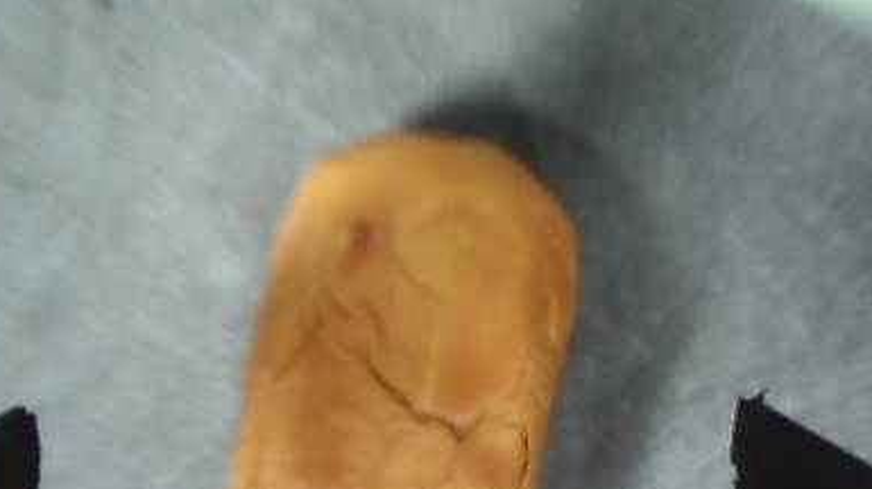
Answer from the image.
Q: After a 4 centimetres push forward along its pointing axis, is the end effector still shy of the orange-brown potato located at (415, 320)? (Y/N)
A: N
